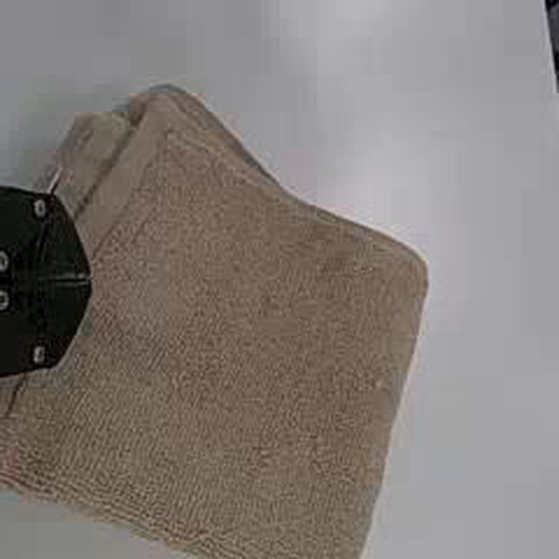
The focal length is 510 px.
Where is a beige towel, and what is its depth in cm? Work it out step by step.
Location: (201, 427)
Edge pixels: (107, 520), (299, 201)
Size in pixels = sqrt((299 - 107)**2 + (520 - 201)**2) = 372 px
True size ~ 17.4 cm
Depth = focal length * true size / size in pixels = 510 * 17.4 / 372 = 23.9 cm
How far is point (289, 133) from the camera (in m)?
0.33
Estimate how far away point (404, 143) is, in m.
0.39
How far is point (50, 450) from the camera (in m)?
0.19
